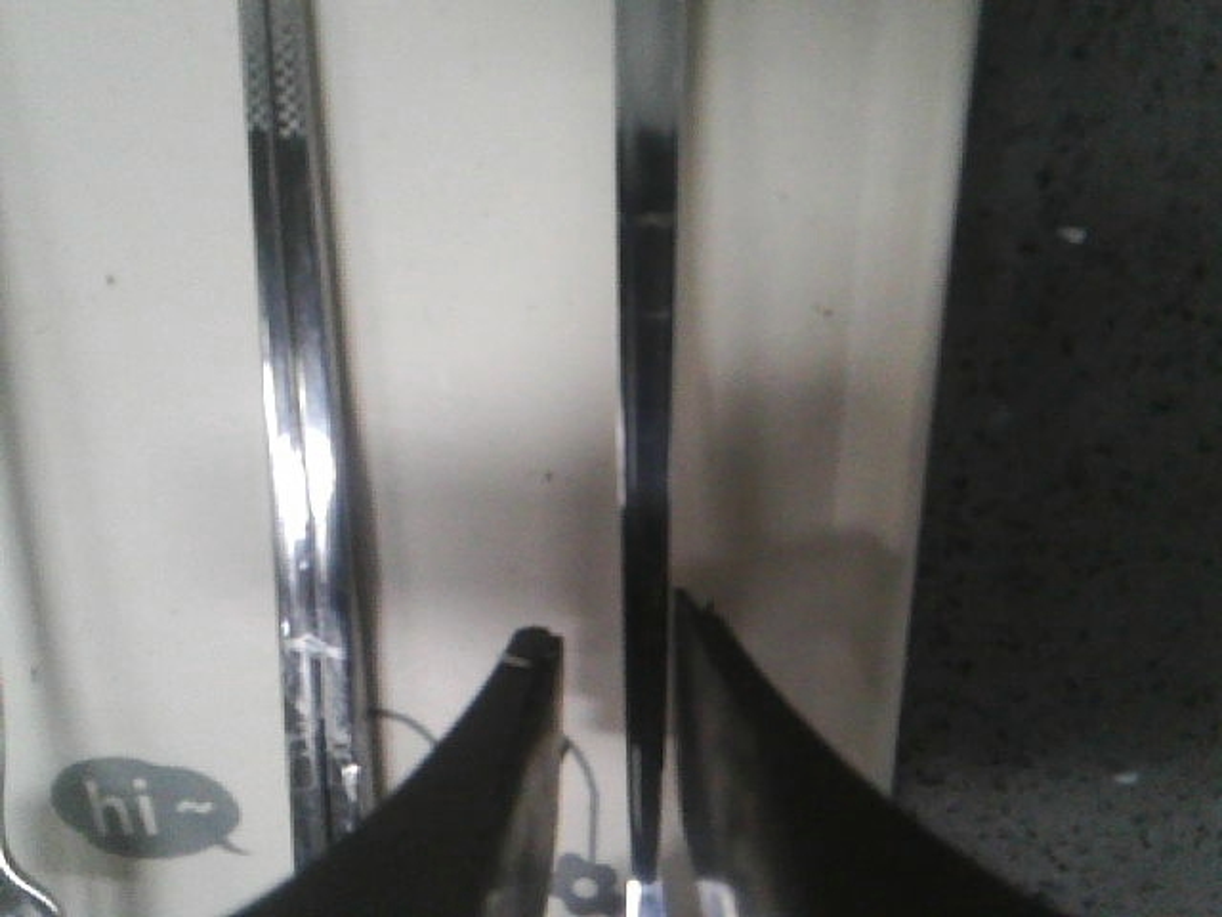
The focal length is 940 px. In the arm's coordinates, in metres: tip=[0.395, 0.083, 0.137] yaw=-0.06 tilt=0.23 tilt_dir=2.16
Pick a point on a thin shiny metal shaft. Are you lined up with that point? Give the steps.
Thin shiny metal shaft: pixel (325, 682)
Where the gripper would land: (644, 641)
Gap right in the picture ≈ -0.050 m
Gap up in the picture ≈ -0.009 m
Picture right, in the arm's axes = (cos(yaw), sin(yaw)) = (cos(-0.06), sin(-0.06)) = (0.998, -0.060)
Picture up, in the arm's axes = (-sin(yaw), cos(yaw)) = (0.060, 0.998)
Move = gap right × picture right + gap up × picture up = -0.050 × (0.998, -0.060) + (-0.009) × (0.060, 0.998) = (-0.050, -0.006) m
Target = tip + move = (0.395, 0.083) + (-0.050, -0.006) = (0.345, 0.077) m
Distance to move = √((-0.050)² + (-0.006)²) = 0.050 m
Lined up (within 0.02 m)? 0.050 ≥ 0.02, so no
